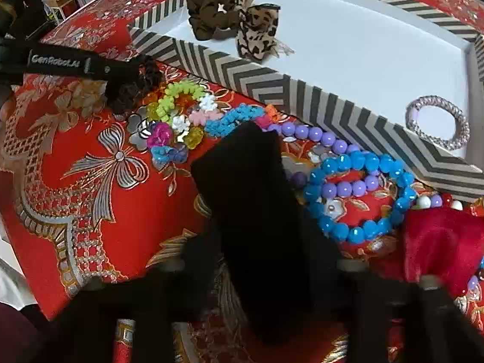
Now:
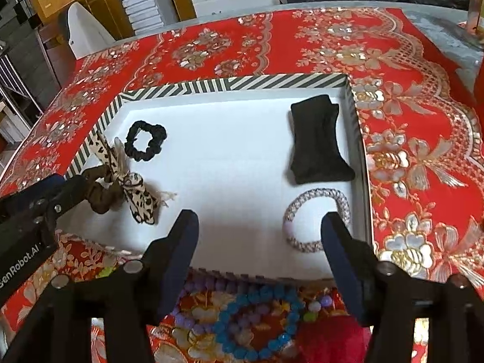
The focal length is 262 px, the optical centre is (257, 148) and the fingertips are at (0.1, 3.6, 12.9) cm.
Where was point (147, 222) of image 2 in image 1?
[254, 56]
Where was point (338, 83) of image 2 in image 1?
[469, 37]
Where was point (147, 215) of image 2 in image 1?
[257, 49]
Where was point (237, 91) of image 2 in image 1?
[377, 1]
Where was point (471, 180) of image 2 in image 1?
out of view
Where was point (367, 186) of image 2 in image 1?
out of view
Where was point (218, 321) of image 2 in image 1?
[313, 176]
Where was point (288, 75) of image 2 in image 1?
[429, 7]
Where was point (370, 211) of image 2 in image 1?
out of view
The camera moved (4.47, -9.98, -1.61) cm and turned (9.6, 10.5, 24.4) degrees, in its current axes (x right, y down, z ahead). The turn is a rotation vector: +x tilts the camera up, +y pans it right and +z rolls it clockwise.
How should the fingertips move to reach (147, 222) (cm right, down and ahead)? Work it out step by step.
Match in image 1: (254, 56)
Lens distortion: too large to triangulate
Depth by eye ≈ 22.7 cm
Right of the camera ≈ -10.4 cm
Down from the camera ≈ 7.1 cm
Offset = (right, down, depth) − fingertips = (-10.4, 7.1, 22.7) − (0.1, 3.6, 12.9) = (-10.5, 3.5, 9.8) cm
Between the fingers? no
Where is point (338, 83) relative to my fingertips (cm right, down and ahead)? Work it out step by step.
Match in image 1: (469, 37)
Lens distortion: too large to triangulate
Depth by eye ≈ 29.6 cm
Right of the camera ≈ 9.7 cm
Down from the camera ≈ -7.8 cm
Offset = (right, down, depth) − fingertips = (9.7, -7.8, 29.6) − (0.1, 3.6, 12.9) = (9.6, -11.4, 16.7) cm
Between the fingers? no
